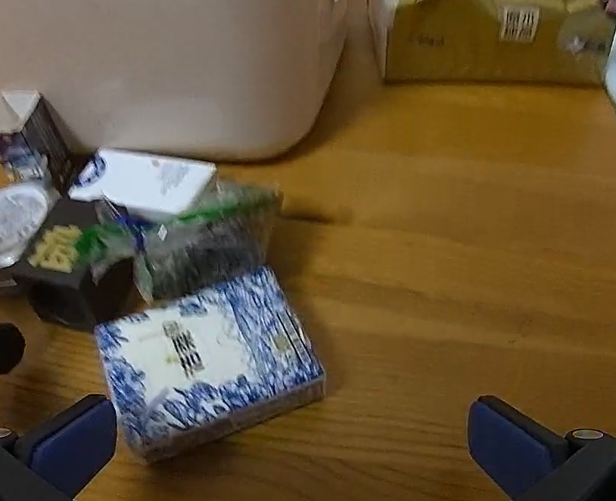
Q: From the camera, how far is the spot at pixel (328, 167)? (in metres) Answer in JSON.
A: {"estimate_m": 0.251}
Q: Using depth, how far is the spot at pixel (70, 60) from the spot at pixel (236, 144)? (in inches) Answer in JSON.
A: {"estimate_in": 3.1}
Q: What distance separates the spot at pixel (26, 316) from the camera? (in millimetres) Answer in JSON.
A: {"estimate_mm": 205}
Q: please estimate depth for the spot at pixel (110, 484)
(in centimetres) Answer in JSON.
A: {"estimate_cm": 16.0}
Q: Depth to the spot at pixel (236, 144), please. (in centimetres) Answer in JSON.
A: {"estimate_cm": 23.7}
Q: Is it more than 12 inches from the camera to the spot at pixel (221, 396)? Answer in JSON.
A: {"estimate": false}
